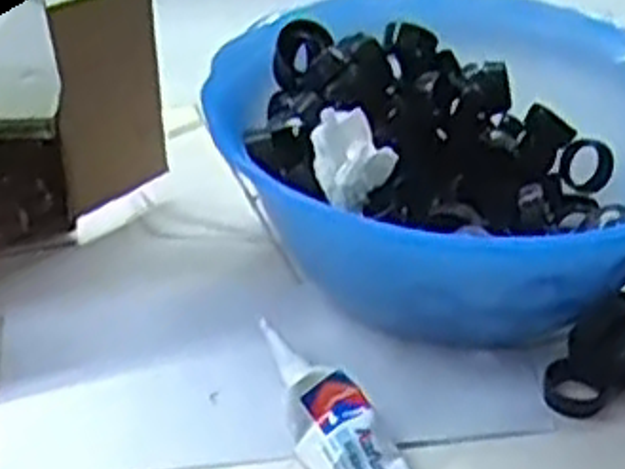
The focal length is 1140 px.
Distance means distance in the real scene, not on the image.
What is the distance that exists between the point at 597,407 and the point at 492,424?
0.05m

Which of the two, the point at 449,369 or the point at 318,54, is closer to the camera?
the point at 449,369

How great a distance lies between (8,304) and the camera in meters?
0.55

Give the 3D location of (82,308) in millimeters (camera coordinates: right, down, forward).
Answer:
(-108, 35, 548)

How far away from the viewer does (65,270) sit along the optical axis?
579mm

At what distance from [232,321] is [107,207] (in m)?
0.12

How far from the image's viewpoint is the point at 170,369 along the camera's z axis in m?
0.51

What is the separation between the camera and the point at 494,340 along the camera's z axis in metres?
0.52

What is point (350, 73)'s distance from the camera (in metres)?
0.56

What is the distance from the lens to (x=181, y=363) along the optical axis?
512 millimetres

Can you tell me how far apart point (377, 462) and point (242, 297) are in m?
0.12

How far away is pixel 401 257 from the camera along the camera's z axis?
45.6cm

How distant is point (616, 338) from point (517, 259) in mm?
83

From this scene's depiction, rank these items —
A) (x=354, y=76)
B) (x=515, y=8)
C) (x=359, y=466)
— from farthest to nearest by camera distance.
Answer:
(x=515, y=8), (x=354, y=76), (x=359, y=466)

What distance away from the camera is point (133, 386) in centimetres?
50.5

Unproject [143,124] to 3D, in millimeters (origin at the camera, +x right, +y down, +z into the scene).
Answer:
(-87, -57, 605)

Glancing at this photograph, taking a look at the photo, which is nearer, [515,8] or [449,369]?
[449,369]

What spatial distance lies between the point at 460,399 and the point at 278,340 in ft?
0.28

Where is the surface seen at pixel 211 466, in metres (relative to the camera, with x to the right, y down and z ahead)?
(-0.041, 0.095, 0.465)

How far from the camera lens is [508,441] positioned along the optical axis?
1.569 ft

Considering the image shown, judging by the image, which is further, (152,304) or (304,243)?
(152,304)

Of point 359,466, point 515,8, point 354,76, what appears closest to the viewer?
point 359,466

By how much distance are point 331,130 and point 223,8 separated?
0.36 m
